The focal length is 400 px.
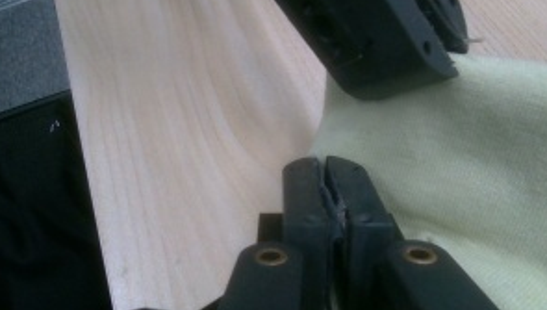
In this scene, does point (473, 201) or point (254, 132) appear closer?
point (473, 201)

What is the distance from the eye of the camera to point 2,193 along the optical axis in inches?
8.60

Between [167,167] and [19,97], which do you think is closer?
[167,167]

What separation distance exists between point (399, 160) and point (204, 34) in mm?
96

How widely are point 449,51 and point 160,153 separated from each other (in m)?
0.092

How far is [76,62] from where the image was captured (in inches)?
6.15

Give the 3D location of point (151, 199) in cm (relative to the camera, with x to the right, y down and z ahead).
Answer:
(-3.8, 1.4, 12.7)

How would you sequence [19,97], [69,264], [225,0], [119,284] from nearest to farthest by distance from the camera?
1. [119,284]
2. [225,0]
3. [69,264]
4. [19,97]

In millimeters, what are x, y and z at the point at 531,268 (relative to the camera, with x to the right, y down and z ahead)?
(54, 24, 82)

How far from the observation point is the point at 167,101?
143 mm

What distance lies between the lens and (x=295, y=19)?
0.082 meters

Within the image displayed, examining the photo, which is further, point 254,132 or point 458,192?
point 254,132

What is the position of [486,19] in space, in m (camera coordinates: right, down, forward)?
(0.078, -0.049, 0.146)

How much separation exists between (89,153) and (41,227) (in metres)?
0.096

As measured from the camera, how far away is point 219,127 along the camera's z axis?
137 millimetres

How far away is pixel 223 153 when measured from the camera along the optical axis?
0.132 metres

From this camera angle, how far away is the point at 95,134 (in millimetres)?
140

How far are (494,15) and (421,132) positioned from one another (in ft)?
0.259

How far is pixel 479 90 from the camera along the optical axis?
0.089 metres

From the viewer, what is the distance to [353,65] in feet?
0.283

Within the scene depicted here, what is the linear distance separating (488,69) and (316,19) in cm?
4.0

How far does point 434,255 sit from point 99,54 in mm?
143

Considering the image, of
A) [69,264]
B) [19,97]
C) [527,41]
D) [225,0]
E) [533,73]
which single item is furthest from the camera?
[19,97]
